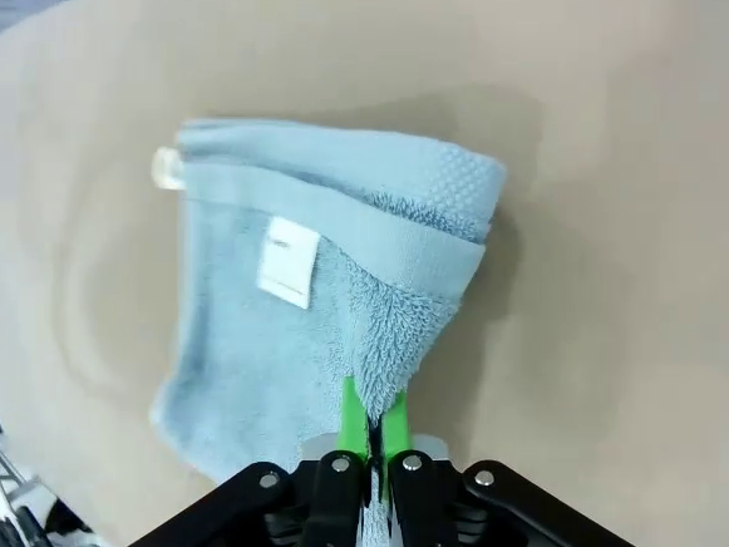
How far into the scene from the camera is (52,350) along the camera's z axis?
14.55 inches

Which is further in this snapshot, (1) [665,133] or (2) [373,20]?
(2) [373,20]

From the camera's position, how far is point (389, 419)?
124 mm

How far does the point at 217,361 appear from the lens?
23.4 cm

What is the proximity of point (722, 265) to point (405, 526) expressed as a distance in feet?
0.506

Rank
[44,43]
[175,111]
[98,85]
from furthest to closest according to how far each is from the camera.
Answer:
[44,43], [98,85], [175,111]

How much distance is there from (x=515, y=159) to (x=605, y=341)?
8.2cm

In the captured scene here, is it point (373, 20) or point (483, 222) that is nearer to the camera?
point (483, 222)

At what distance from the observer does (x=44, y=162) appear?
309mm

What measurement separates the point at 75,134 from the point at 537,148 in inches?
12.21

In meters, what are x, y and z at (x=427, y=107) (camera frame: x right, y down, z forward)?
(0.026, -0.068, 0.176)

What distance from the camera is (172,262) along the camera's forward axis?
259 millimetres

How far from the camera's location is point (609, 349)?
0.545 feet

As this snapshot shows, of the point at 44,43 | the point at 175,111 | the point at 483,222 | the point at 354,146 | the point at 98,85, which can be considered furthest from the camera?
the point at 44,43

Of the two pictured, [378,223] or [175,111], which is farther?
[175,111]

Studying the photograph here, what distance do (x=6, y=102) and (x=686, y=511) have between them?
2.030 feet

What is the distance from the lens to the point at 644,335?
0.521 feet

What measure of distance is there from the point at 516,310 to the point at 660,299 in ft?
0.200

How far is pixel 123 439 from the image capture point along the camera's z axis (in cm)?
34.3

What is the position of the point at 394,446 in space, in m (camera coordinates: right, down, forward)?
(0.008, 0.045, 0.112)

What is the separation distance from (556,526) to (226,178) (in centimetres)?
18.7

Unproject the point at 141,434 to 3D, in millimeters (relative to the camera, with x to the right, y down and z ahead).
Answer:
(-184, 131, 326)

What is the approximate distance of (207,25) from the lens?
0.690ft
